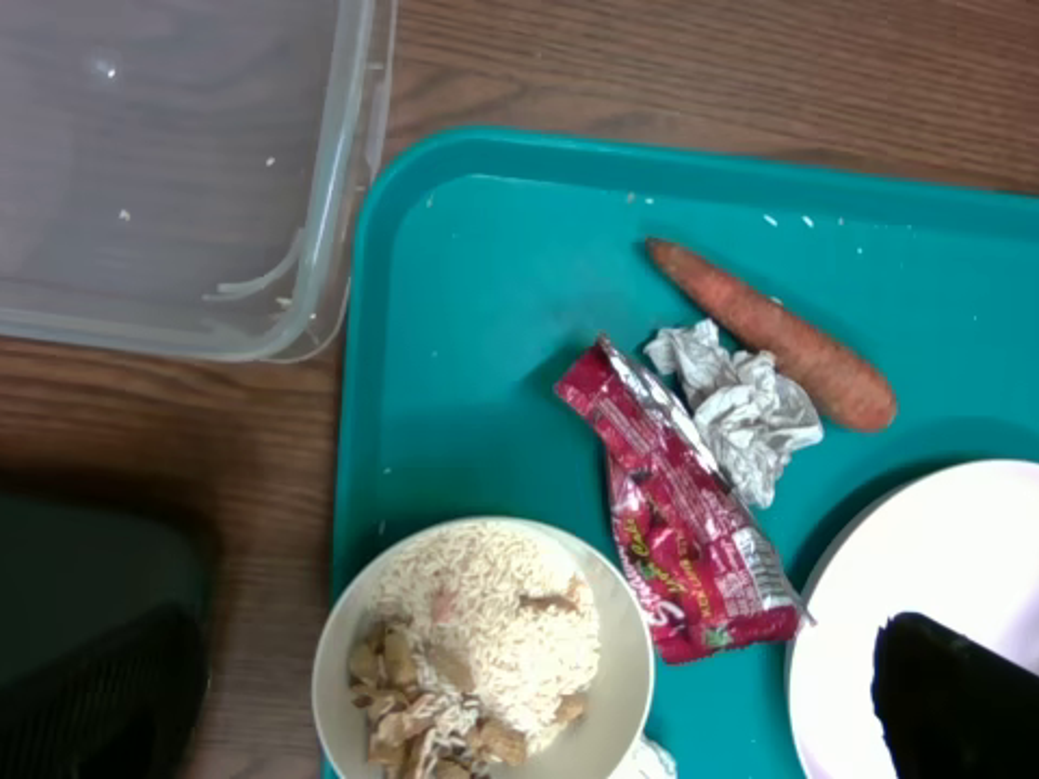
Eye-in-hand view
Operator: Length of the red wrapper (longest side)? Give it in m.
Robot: 0.131 metres
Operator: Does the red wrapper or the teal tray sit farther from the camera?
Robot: the teal tray
